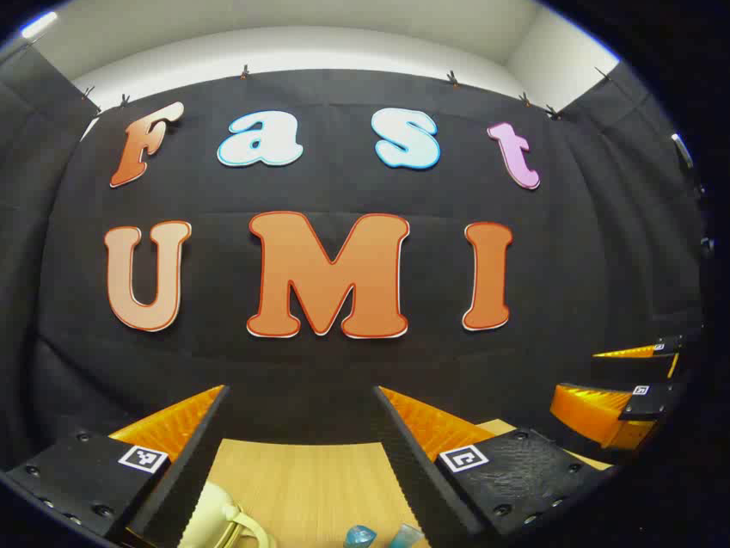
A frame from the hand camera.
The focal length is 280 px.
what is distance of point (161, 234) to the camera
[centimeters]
It's roughly 56.4 cm from the lens.
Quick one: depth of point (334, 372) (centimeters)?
Its depth is about 65.9 cm.
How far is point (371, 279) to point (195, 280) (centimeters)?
approx 43.8 cm
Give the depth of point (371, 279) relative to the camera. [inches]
Its depth is about 26.6 in.
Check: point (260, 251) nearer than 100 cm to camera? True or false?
true
